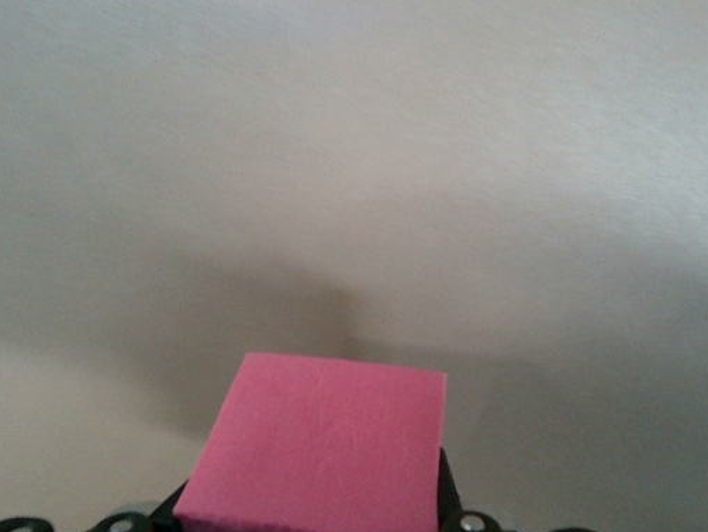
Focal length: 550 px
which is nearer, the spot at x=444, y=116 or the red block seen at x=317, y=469 The red block seen at x=317, y=469
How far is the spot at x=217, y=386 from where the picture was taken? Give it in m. About 0.227 meters
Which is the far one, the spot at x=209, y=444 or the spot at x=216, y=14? The spot at x=216, y=14
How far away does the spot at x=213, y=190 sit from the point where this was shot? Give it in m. About 0.204 meters
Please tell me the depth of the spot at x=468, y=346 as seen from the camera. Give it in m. About 0.217 meters
